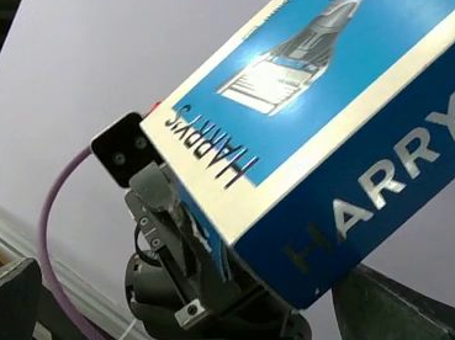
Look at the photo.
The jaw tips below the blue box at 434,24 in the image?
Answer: yes
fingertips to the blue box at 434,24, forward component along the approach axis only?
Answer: 2.4 cm
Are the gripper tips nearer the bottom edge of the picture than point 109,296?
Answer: no
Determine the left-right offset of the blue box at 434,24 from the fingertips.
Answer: right by 6.2 cm
